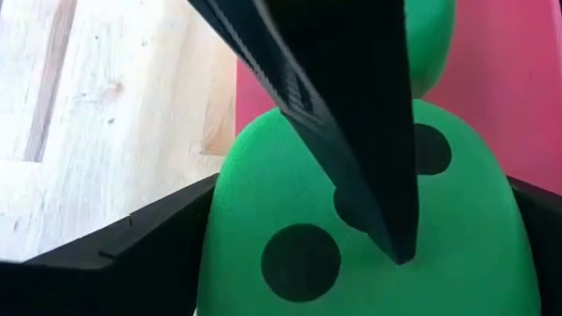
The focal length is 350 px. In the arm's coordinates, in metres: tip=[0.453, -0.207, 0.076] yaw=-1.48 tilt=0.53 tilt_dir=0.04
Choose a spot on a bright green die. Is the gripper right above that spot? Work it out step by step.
Bright green die: at (302, 196)
Where the gripper would land: (359, 185)
Offset right in the image ≈ -0.016 m
Offset up in the image ≈ -0.004 m
Image right, in the arm's axes = (cos(yaw), sin(yaw)) = (cos(-1.48), sin(-1.48)) = (0.091, -0.996)
Image up, in the arm's axes = (-sin(yaw), cos(yaw)) = (0.996, 0.091)
Move = offset right × image right + offset up × image up = -0.016 × (0.091, -0.996) + (-0.004) × (0.996, 0.091) = (-0.005, 0.016) m
New position = tip + move = (0.453, -0.207) + (-0.005, 0.016) = (0.448, -0.191) m
Distance to move = √((-0.005)² + 0.016²) = 0.017 m
Lined up (within 0.02 m)? 0.017 < 0.02, so yes
